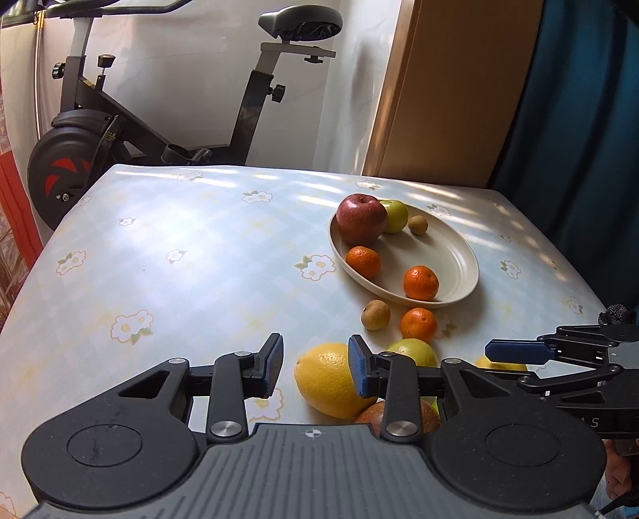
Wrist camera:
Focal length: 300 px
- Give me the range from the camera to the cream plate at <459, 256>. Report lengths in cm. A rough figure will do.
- ~37 cm.
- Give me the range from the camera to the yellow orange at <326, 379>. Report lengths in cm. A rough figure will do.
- ~19 cm.
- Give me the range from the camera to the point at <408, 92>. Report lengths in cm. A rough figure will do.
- ~48 cm.
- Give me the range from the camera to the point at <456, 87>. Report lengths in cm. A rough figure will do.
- ~47 cm.
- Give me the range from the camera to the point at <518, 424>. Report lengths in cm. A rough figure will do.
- ~5 cm.
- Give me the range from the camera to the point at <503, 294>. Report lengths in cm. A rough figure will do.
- ~35 cm.
